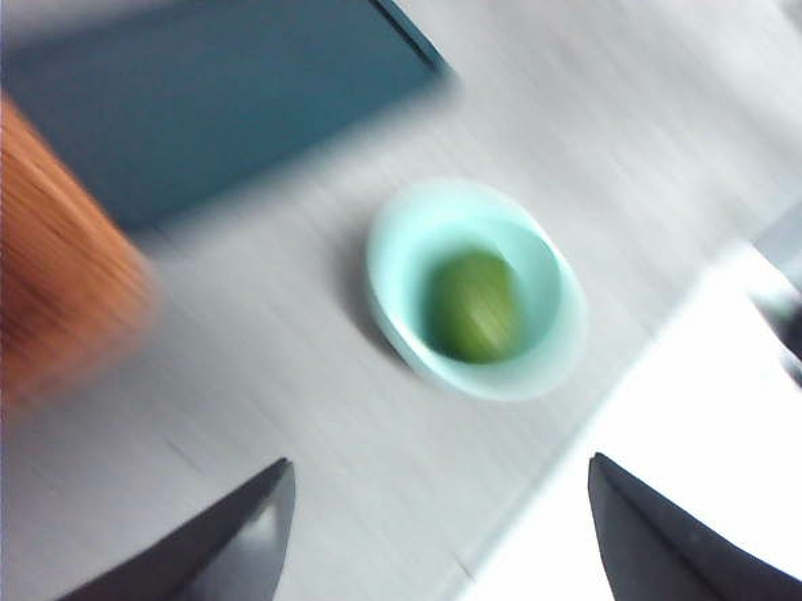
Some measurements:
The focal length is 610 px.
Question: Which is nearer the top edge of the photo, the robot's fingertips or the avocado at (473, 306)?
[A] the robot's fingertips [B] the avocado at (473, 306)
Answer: B

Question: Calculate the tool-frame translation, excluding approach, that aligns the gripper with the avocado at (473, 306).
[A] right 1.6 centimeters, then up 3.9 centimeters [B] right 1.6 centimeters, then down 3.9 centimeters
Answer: B

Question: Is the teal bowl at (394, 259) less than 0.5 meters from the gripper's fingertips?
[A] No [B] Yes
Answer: B

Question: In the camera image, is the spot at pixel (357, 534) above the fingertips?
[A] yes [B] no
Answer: B

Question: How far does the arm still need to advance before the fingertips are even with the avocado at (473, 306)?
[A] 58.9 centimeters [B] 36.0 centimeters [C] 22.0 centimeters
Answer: C

